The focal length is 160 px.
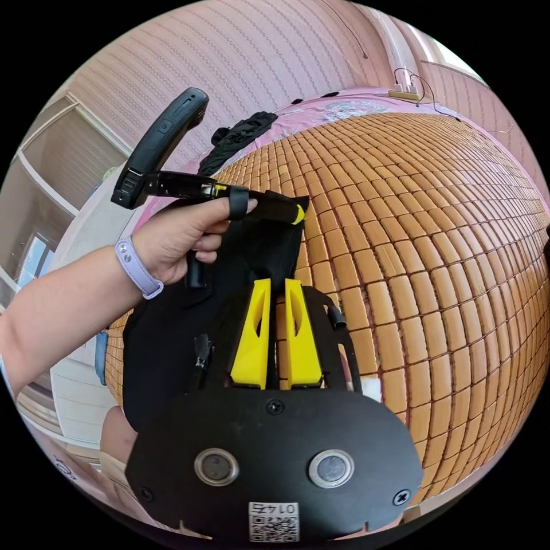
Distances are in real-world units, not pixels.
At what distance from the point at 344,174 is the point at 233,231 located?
0.22 meters

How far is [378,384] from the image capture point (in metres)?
0.10

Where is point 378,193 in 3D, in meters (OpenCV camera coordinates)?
(0.151, -0.125, 0.182)

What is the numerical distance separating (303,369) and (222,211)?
5.36 inches

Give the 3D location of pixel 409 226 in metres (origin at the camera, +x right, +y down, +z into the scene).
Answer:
(0.162, -0.064, 0.145)

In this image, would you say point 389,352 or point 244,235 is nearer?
point 389,352

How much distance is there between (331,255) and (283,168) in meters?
0.27

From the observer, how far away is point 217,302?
22.6cm

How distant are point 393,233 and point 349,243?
5.7 cm

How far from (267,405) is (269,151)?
577 mm

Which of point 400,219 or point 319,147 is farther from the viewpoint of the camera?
point 319,147

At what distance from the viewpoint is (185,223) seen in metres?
0.12

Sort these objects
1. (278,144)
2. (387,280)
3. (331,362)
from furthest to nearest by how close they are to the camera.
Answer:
(278,144) → (387,280) → (331,362)

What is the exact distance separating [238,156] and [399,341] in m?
0.75

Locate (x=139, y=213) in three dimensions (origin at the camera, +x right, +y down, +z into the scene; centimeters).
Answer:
(-118.8, -58.5, 103.8)

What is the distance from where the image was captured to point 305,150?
1.048ft

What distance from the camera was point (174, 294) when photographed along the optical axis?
289 millimetres

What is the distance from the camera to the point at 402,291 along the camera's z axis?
0.13 meters

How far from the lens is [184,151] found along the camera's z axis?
1.19 meters

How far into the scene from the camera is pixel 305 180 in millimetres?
266

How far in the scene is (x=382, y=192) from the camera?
7.08 inches

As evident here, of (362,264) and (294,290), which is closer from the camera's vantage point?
(294,290)

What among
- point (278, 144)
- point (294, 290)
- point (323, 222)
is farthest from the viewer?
point (278, 144)
